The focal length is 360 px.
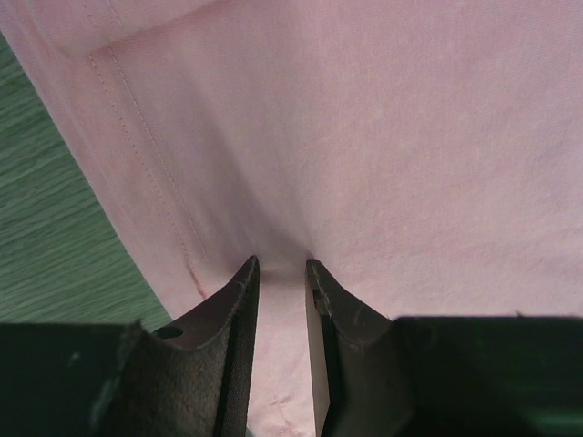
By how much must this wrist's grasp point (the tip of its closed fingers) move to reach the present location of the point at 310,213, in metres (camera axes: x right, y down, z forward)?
(0.010, -0.021, -0.007)

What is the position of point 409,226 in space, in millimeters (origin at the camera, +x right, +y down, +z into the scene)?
(49, 2, 148)

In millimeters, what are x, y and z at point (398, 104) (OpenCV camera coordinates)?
(37, -40, 123)

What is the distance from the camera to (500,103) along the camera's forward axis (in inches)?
4.93

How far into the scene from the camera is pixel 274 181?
135mm

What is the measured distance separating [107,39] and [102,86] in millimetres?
15

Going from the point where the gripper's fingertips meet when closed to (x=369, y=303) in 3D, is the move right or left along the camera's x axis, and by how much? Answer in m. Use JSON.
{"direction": "right", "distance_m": 0.040}

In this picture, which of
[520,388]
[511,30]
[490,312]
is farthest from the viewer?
[490,312]

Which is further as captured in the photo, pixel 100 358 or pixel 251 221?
pixel 251 221

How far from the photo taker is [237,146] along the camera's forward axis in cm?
12.7

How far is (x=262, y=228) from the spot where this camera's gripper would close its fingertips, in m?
0.018

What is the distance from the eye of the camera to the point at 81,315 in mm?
162

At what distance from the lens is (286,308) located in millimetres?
167

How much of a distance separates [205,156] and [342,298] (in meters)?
0.070

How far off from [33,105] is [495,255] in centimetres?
18.9

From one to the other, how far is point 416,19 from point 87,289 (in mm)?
165

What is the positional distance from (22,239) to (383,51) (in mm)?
153

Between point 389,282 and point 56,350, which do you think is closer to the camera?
point 56,350

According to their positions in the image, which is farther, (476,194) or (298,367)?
(298,367)

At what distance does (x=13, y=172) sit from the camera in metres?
0.127

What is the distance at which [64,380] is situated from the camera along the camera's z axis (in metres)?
0.031

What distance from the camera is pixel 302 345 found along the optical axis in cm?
17.9

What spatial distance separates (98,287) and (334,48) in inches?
5.32

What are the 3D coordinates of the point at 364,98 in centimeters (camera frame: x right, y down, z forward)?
(2.5, -4.2, 12.2)

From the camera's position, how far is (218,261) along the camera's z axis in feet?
0.497

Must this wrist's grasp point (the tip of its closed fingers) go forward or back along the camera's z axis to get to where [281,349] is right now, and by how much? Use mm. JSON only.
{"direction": "forward", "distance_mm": 31}

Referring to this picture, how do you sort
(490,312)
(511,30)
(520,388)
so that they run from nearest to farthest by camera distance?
(520,388), (511,30), (490,312)
